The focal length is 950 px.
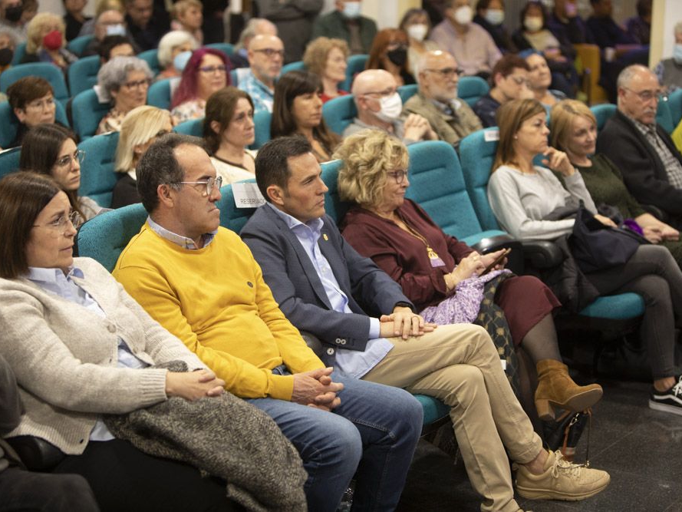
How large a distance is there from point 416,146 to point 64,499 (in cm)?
233

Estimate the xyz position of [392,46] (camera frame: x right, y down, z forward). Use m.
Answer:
(0.37, -1.50, 6.77)

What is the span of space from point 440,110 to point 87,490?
3.82 metres

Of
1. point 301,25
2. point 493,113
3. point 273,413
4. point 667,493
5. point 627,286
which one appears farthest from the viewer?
point 301,25

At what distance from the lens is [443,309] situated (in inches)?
126

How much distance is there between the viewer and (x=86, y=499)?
2.00 metres

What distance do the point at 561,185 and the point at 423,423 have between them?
1.85 metres

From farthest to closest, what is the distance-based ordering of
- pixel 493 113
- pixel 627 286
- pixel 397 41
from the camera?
pixel 397 41, pixel 493 113, pixel 627 286

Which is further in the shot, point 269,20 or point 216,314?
point 269,20

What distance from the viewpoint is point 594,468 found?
3.18m

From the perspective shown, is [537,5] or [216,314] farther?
[537,5]

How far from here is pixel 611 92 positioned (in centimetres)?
882

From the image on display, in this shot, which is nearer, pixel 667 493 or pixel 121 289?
pixel 121 289

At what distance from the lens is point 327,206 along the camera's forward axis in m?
3.39

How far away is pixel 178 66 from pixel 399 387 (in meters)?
3.95

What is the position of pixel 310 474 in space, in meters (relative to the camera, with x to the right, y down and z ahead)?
(-0.08, 0.55, 2.38)

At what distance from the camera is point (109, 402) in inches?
85.1

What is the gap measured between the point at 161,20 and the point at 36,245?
261 inches

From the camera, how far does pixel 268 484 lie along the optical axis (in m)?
2.17

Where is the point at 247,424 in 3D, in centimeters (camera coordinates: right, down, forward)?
(-22, 39, 221)

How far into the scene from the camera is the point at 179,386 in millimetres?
2220

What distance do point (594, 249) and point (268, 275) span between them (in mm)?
1585

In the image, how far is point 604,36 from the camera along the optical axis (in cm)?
962
